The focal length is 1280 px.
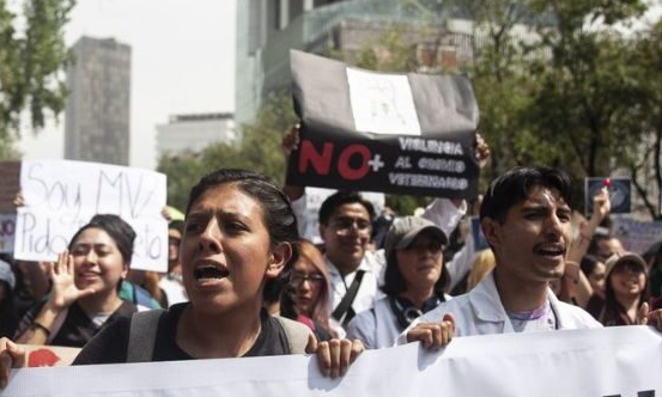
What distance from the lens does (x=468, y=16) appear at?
37191mm

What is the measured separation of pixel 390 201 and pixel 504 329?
30.3m

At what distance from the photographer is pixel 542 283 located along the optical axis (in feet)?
12.0

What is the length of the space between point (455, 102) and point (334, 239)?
2.77ft

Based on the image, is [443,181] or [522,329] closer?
[522,329]

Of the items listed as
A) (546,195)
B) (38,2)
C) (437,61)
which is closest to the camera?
(546,195)

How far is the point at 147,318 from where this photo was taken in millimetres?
2919

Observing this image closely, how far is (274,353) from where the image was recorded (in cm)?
293

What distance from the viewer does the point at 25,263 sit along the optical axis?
280 inches

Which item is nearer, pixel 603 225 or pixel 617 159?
pixel 603 225

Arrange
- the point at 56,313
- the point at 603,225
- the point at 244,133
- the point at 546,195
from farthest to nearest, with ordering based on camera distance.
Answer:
1. the point at 244,133
2. the point at 603,225
3. the point at 56,313
4. the point at 546,195

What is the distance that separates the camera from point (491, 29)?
34.9 m

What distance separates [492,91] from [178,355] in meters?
32.1

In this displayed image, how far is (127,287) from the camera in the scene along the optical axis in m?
5.78

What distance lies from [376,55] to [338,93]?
36569mm

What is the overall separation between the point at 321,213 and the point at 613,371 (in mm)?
2998

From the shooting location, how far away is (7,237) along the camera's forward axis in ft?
27.7

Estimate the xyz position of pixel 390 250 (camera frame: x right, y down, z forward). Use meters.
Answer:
(0.23, 0.21, 5.12)

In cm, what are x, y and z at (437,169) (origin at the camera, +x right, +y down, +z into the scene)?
(47, -13, 580)

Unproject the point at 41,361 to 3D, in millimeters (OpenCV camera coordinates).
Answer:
(-902, 508, 3919)

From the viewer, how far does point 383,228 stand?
9.98 m

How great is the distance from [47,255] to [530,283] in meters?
3.39
